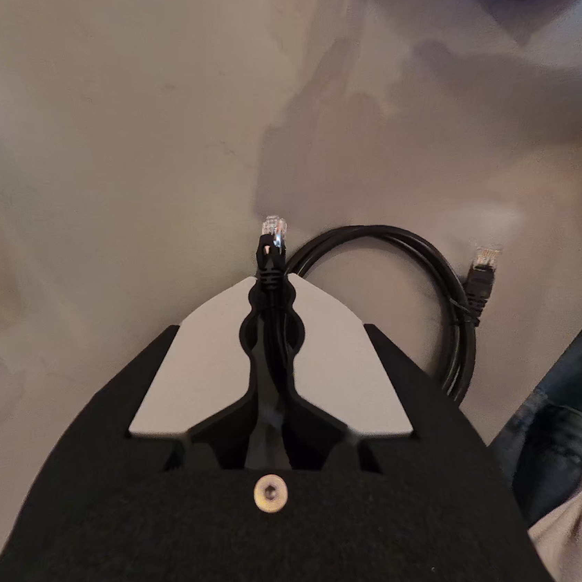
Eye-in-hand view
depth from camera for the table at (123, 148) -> roughly 6.0 inches
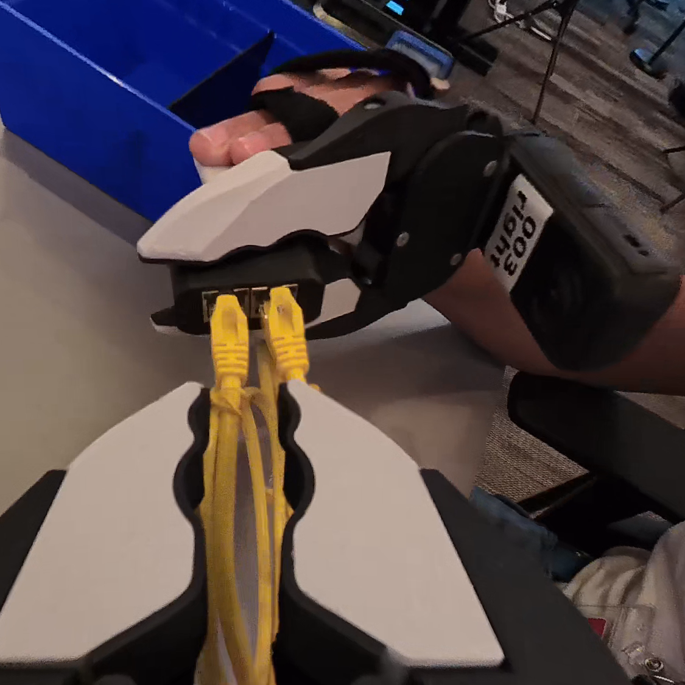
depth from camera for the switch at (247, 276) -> roughly 7.0 inches
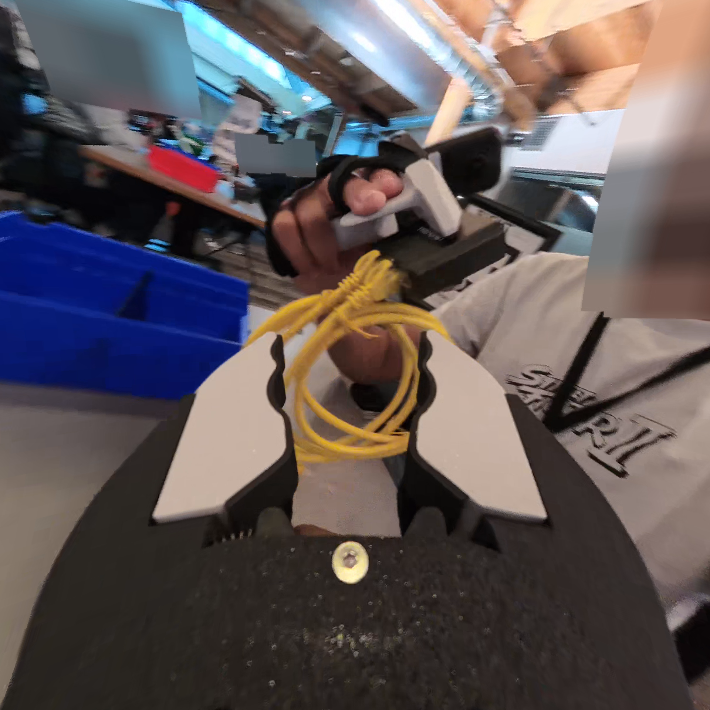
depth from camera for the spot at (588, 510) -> roughly 2.4 inches
